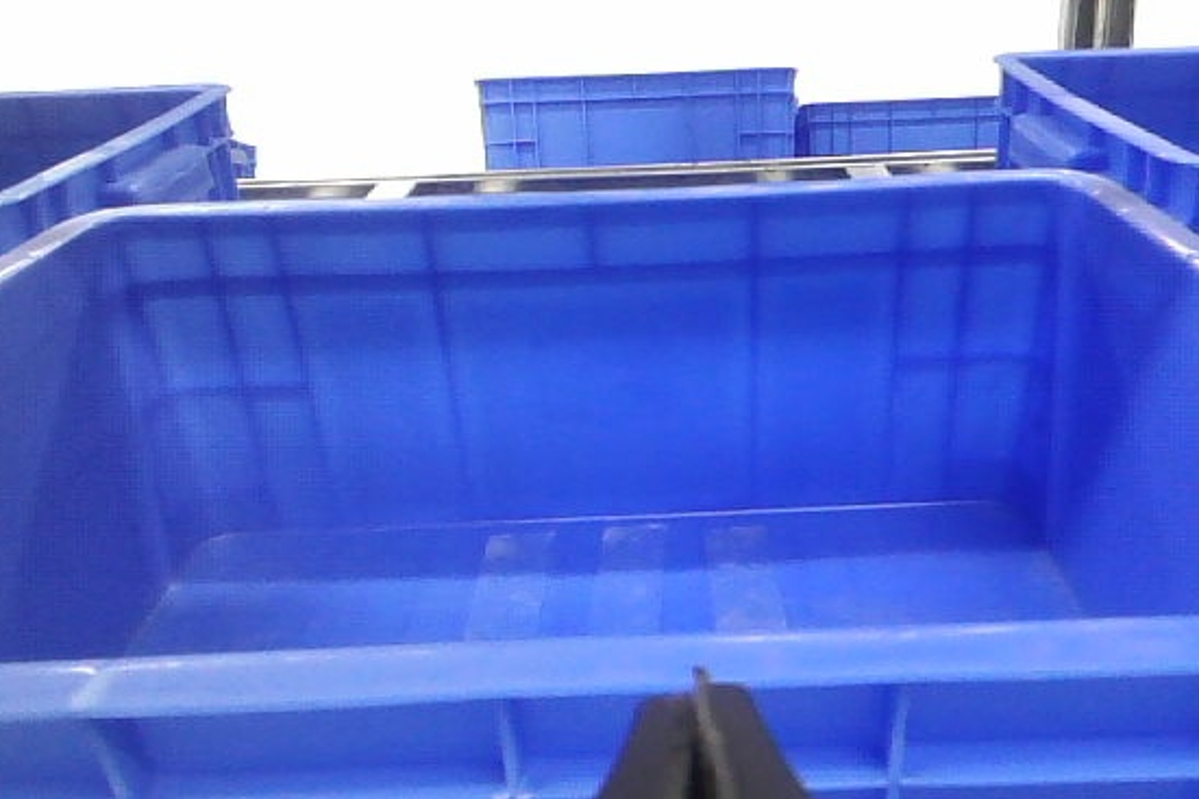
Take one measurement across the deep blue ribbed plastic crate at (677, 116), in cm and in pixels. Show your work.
Physical size ≈ 35.2 cm
Opposite edges: (485, 125), (796, 112)
Size in pixels = √((796 − 485)² + (125 − 112)²) = 311 px
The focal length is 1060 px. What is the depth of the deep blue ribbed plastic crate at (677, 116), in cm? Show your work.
Depth = focal length × physical size / size in pixels = 1060 × 35.2 / 311 = 120.0 cm
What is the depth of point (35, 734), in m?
0.179
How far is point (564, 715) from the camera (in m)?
0.175
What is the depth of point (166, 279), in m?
0.442
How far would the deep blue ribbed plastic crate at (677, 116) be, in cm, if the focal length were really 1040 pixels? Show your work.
Depth = focal length × physical size / size in pixels = 1040 × 35.2 / 311 = 117.7 cm
